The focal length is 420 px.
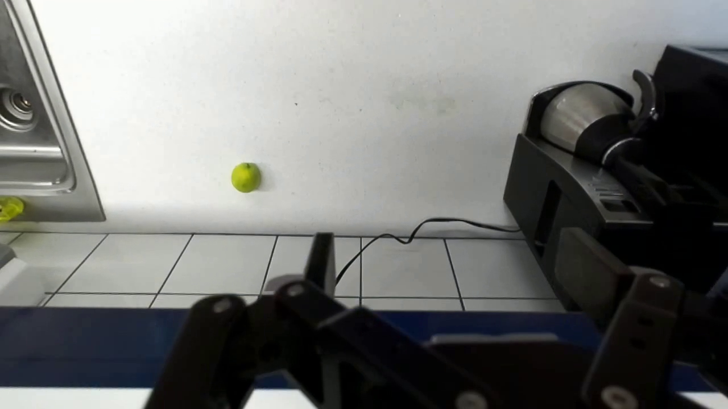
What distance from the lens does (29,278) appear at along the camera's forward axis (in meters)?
0.791

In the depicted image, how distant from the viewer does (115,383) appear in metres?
0.278

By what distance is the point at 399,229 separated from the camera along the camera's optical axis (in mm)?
999

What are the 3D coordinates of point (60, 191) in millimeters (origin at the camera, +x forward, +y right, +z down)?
(934, -693, -18)

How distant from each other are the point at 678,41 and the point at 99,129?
1.160 m

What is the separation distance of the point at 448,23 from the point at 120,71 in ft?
2.080

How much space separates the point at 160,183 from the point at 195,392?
0.956 m

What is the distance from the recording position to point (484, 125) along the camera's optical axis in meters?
0.869

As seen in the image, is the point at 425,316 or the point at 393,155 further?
the point at 393,155

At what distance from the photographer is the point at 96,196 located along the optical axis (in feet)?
3.095

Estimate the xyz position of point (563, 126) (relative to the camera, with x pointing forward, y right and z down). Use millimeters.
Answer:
(775, 365, -137)

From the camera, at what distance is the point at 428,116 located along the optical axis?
0.858m

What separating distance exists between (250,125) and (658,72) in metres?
0.814

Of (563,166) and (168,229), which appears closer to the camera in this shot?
(563,166)

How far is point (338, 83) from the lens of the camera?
821 millimetres

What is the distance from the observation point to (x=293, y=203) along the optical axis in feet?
3.148

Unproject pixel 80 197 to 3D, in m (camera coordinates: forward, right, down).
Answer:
(0.944, -0.653, -0.005)

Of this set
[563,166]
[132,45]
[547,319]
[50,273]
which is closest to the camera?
[547,319]

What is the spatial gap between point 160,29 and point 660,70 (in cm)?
95.0

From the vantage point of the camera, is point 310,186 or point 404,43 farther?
point 310,186

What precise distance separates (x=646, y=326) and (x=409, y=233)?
36.24 inches

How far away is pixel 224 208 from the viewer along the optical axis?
3.165ft

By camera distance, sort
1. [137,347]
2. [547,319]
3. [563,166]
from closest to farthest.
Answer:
[137,347] → [547,319] → [563,166]
